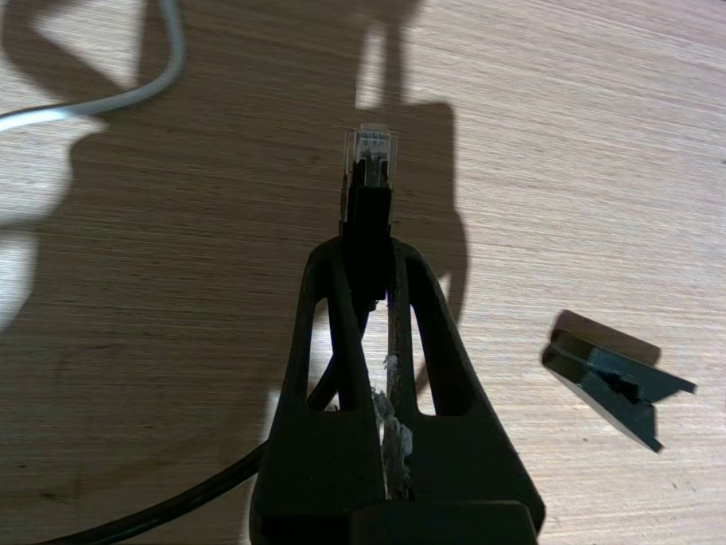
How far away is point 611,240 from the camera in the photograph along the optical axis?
18.9 cm

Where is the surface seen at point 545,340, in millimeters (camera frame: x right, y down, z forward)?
(65, 25, 189)

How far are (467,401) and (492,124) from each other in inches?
4.19

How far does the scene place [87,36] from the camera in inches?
4.98

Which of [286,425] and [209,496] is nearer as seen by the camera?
[286,425]

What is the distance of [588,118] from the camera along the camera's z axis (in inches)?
6.96

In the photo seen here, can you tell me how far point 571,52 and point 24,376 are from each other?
19.4 cm

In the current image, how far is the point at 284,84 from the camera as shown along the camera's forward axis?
14.4 cm

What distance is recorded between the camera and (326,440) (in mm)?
78

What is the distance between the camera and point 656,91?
18.3 centimetres

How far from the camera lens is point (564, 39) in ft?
0.55

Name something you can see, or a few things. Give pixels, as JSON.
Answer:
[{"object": "ethernet cable", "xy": [368, 216]}]

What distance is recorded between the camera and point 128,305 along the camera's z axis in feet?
0.47

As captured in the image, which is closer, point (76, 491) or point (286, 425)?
point (286, 425)

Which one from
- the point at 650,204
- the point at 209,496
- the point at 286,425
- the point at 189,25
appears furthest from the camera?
the point at 650,204

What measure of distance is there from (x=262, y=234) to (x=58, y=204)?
0.06 m

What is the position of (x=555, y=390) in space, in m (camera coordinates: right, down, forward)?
(0.071, 0.044, 0.196)

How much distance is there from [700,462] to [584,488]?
0.192 feet
